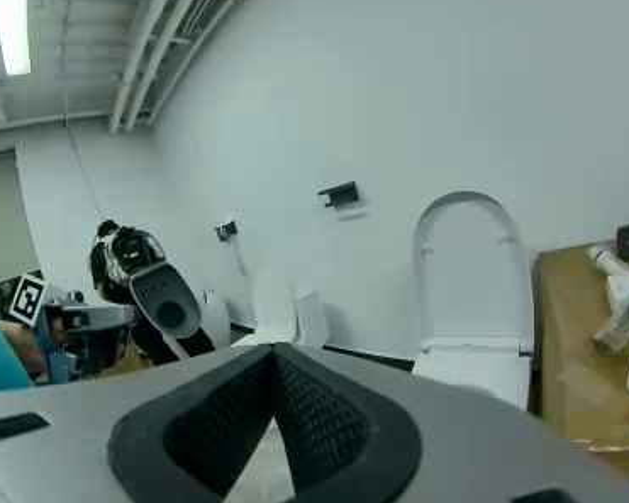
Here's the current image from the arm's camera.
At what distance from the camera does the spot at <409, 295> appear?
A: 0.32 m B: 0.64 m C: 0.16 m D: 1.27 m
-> D
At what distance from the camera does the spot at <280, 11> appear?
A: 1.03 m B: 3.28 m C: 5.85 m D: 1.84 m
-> A
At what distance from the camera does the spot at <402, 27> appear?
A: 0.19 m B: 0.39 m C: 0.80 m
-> C
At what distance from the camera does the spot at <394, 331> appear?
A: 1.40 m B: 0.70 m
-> A
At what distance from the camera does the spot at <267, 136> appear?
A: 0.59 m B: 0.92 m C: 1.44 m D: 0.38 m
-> C
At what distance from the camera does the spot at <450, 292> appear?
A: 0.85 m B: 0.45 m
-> A
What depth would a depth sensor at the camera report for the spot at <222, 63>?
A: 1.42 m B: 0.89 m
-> A
